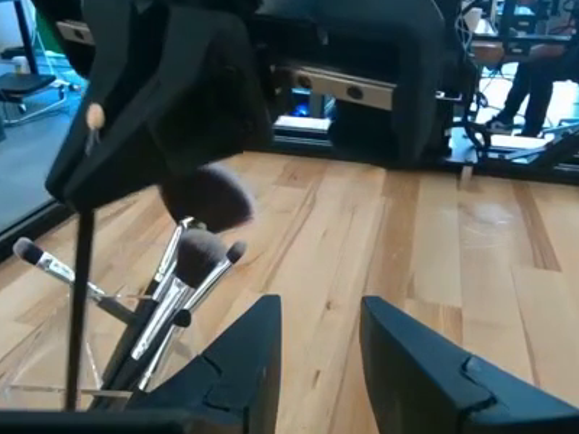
measured depth of the spot at <558, 330>: 353 millimeters
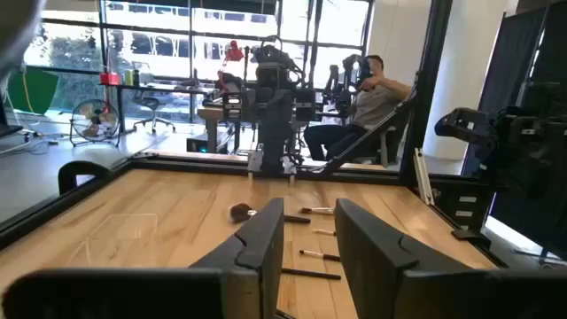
measured depth of the spot at <485, 83>: 2782 millimeters
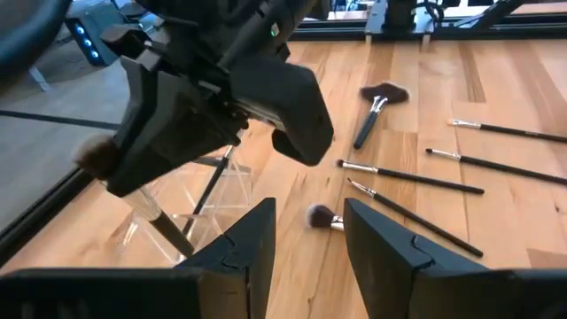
measured depth of the spot at <291, 295>: 245 millimeters
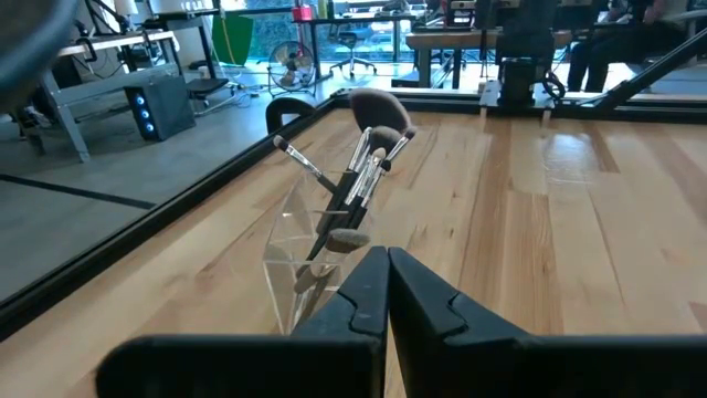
measured depth of the spot at <21, 228>: 2068 millimeters
